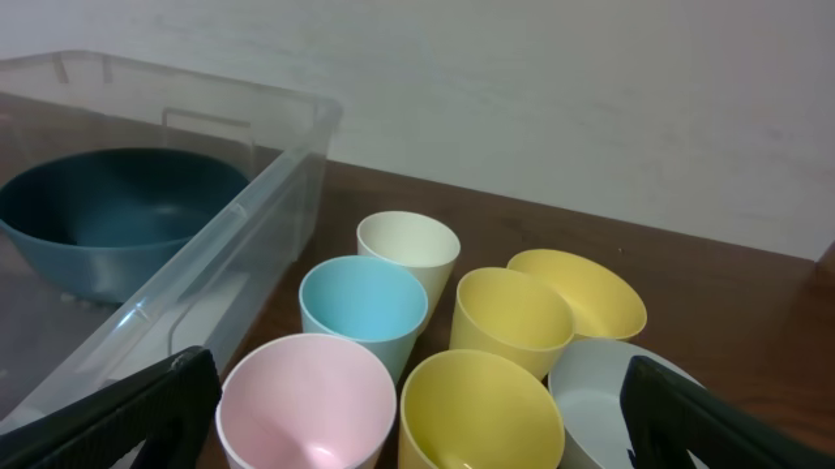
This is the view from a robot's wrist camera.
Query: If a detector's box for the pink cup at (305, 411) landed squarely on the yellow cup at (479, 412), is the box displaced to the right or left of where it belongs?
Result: Right.
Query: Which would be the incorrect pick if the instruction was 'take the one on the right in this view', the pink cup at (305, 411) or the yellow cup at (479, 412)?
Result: The pink cup.
